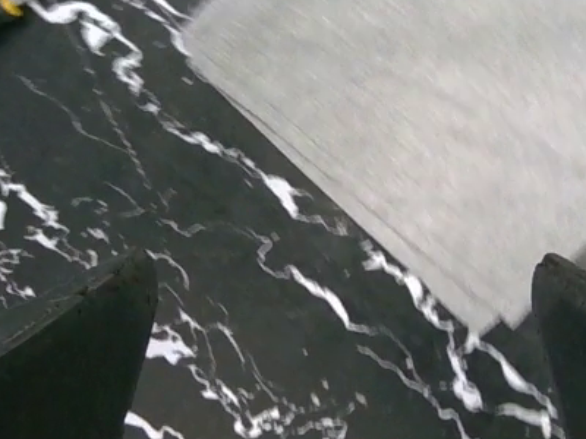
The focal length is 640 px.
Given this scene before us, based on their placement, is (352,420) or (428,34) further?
(352,420)

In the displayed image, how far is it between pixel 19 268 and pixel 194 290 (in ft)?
0.40

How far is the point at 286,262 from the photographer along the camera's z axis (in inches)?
15.39

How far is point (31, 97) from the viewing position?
1.382ft

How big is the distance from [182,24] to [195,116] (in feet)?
0.19

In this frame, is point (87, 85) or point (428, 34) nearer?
point (428, 34)

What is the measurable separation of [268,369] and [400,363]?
0.268 ft

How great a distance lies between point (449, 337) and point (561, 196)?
0.344 feet

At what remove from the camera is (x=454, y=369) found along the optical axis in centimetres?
37.3

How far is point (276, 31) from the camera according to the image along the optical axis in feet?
1.21

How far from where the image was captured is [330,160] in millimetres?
377

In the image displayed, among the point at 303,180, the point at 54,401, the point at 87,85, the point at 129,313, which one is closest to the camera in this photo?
the point at 54,401

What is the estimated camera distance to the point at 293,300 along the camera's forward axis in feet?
1.29

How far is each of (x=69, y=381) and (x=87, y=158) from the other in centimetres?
32.9

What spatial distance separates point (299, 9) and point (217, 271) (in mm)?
167

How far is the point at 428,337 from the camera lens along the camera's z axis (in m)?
0.38

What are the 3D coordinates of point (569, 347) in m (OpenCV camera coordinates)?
(0.054, 0.025, 0.121)

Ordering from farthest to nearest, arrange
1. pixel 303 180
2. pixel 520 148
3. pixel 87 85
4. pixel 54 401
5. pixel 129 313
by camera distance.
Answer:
pixel 87 85 → pixel 303 180 → pixel 520 148 → pixel 129 313 → pixel 54 401

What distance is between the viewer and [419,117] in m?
0.36

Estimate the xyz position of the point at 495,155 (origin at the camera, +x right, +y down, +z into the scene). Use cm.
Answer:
(11.7, -3.7, 35.3)

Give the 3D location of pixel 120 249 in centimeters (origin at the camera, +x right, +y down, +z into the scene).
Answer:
(-10.8, 1.8, 41.6)

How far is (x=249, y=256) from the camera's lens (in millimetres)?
396

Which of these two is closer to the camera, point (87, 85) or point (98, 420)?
point (98, 420)
